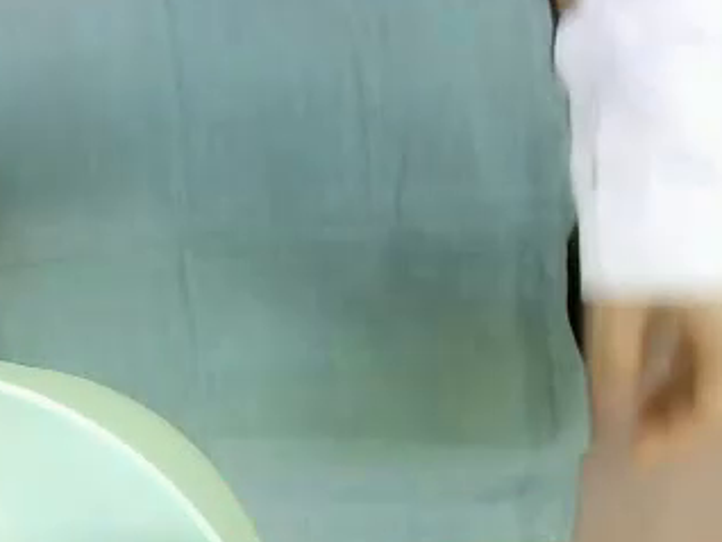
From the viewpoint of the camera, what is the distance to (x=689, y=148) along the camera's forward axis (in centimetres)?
29.9

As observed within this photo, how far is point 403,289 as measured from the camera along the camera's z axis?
42.4 cm

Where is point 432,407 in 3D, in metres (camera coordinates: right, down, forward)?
(0.037, 0.069, 0.418)

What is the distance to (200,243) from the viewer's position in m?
0.432

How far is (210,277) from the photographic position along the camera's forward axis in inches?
17.01

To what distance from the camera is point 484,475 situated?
423mm

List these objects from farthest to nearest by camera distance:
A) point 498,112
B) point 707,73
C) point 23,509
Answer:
point 498,112 → point 707,73 → point 23,509

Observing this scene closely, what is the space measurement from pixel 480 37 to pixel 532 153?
0.063m

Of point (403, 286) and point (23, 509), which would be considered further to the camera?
point (403, 286)

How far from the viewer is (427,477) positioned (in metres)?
0.431

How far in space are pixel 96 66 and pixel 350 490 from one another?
272mm

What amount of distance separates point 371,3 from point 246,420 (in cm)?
22.8

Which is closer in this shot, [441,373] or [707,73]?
[707,73]

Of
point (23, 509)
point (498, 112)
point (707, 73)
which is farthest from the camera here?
point (498, 112)

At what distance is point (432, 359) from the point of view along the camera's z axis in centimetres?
42.3

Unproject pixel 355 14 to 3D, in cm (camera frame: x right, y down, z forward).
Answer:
(-0.1, -13.1, 40.9)

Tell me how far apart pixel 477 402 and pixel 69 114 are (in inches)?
10.55

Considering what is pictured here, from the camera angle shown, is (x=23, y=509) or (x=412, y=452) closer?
(x=23, y=509)

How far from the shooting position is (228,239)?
1.409 feet

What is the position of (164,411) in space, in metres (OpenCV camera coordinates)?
(-0.107, 0.076, 0.437)

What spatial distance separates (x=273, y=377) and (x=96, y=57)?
7.83 inches

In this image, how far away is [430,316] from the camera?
16.67 inches

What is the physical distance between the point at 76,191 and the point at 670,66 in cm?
30.9
